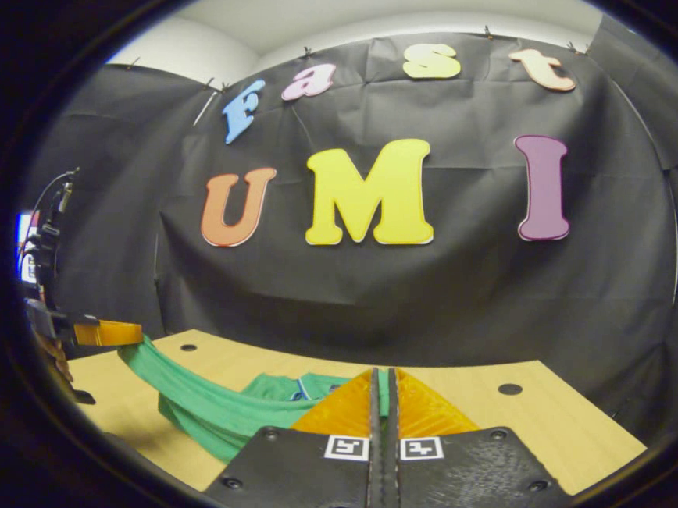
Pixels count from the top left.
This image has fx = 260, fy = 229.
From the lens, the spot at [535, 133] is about 432 mm away.
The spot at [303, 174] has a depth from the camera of 708 mm.
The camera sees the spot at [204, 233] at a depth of 788 mm.
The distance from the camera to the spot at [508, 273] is 491 mm.
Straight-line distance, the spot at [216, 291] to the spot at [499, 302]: 869 mm.
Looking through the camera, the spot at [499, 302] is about 506 mm away.
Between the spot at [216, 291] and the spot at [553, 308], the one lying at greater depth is the spot at [216, 291].
